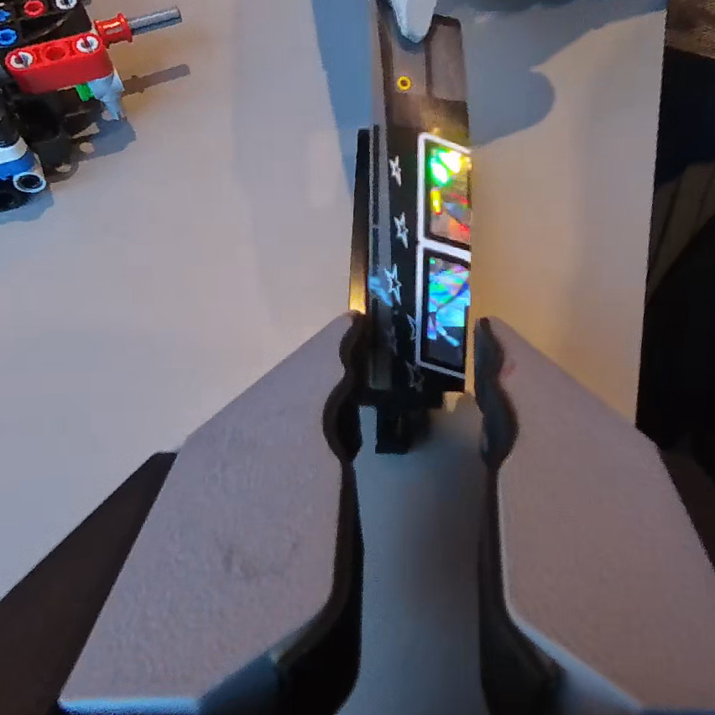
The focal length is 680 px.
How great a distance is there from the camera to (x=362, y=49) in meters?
0.22

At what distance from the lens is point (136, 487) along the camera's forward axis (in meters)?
0.09

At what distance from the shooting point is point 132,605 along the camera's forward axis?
0.07 m

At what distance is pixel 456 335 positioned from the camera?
0.454 ft

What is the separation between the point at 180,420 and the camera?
0.561 feet

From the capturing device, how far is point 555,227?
195 mm

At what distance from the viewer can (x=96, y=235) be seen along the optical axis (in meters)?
0.19

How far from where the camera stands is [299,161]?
204 mm

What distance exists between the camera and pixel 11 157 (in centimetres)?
18.1
